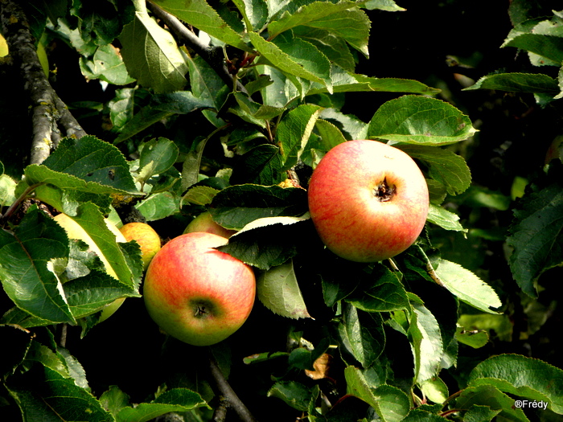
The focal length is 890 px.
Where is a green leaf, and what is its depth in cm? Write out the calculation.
Pixel: (370, 84)
Endpoints: (312, 84), (439, 91)
Size in the image = √((439 - 312)² + (91 - 84)²) = 127 px
Actual size ≈ 7.8 cm
Distance from the camera = focal length · actual size / size in the image = 890 · 7.8 / 127 = 54.7 cm
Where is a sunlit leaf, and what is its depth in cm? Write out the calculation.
Pixel: (153, 55)
Endpoints: (130, 22), (176, 90)
Size in the image = √((176 - 130)² + (90 - 22)²) = 82 px
Actual size ≈ 5.3 cm
Distance from the camera = focal length · actual size / size in the image = 890 · 5.3 / 82 = 57.5 cm
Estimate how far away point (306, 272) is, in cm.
53.5
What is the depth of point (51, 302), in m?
0.42
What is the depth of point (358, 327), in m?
0.52
